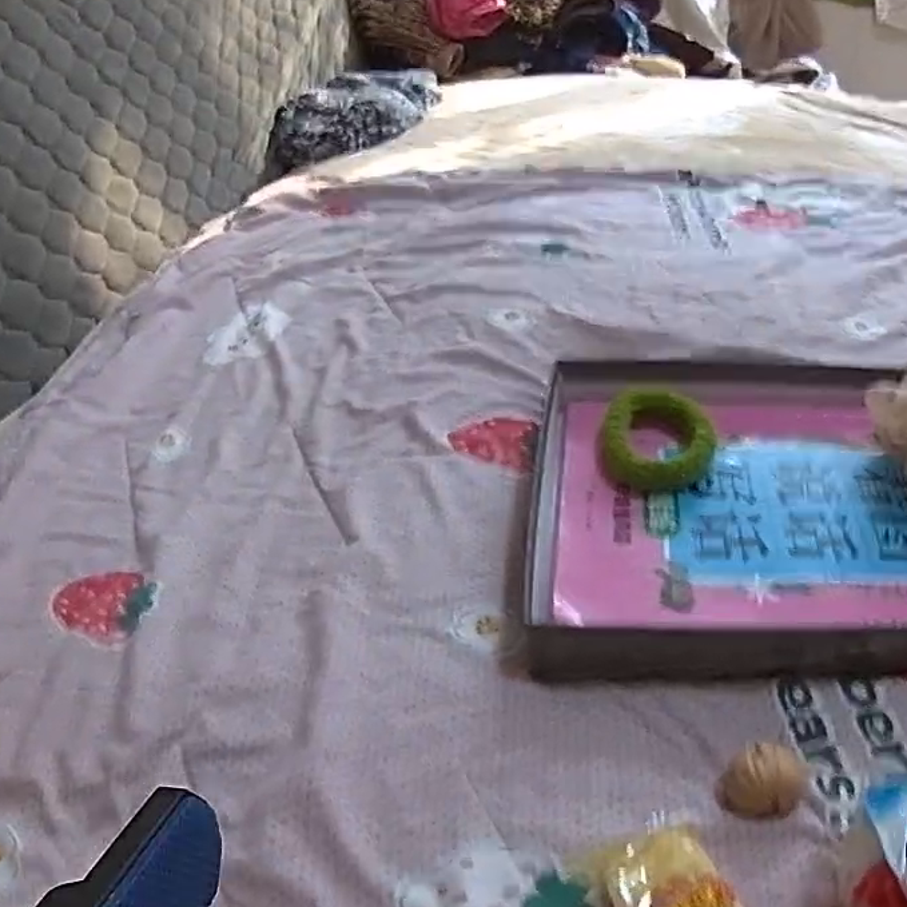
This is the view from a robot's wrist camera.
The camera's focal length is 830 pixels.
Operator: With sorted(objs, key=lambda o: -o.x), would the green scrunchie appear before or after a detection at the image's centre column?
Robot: Before
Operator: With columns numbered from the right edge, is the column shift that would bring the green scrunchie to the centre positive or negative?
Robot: Positive
